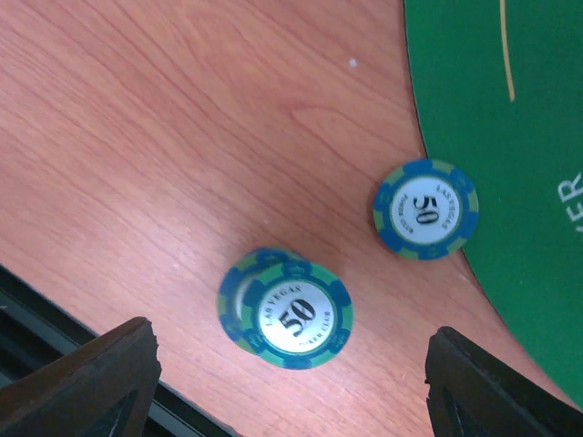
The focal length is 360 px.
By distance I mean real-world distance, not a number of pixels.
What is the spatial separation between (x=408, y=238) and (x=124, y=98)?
0.414 feet

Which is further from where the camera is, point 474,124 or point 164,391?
point 164,391

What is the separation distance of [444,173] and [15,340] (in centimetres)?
20.7

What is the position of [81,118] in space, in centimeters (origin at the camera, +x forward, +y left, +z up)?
(14.3, 8.5, 4.0)

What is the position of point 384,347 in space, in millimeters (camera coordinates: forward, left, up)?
(151, -39, -55)

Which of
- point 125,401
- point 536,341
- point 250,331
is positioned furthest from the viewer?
point 536,341

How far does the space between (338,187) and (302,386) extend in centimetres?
8.7

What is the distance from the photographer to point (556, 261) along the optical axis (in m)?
0.143

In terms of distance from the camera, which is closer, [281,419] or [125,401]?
[125,401]

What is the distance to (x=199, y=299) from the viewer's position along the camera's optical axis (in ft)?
0.492

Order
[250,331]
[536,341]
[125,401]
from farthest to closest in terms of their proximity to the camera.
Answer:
[536,341] → [250,331] → [125,401]

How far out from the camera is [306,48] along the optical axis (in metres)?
0.137

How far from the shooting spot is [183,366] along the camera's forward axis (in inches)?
6.04

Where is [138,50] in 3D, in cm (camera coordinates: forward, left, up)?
(13.9, 6.0, 6.6)

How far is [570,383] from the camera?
0.487 ft

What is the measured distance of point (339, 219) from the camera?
145 millimetres

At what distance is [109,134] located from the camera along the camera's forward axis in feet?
0.470

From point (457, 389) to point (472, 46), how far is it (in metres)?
0.122

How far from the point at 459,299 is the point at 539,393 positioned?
90mm

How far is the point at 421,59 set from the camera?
135mm

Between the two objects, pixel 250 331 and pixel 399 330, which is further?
pixel 399 330

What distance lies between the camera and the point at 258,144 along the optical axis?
14.2 centimetres
